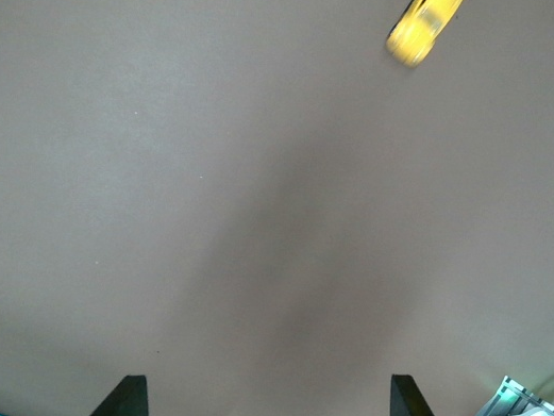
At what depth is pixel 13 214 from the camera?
17.00 inches

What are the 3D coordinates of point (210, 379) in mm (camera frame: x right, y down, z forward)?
(-82, 211, 501)

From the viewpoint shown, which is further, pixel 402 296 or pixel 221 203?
pixel 402 296

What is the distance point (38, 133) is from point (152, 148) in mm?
109

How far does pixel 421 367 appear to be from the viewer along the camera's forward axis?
555 millimetres

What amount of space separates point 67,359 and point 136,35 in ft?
1.177

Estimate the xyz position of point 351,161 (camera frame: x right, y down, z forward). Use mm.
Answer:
(89, -55, 489)

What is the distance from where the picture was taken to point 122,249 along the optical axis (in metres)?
0.457

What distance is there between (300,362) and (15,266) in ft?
1.126

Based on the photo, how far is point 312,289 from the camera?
0.506 metres

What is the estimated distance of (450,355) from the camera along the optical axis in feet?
1.838

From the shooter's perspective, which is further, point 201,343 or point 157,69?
point 201,343

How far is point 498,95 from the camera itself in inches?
20.07

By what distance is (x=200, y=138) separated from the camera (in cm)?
45.4

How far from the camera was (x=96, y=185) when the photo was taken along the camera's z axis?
44.2 cm

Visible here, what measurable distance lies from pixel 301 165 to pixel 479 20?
277 mm

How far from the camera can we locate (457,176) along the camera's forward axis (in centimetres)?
51.8

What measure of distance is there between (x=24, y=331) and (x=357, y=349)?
0.393 metres

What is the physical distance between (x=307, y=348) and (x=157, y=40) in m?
0.394

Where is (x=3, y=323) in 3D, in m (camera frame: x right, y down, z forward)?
(-0.293, 0.125, 0.447)

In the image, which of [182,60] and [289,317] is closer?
[182,60]
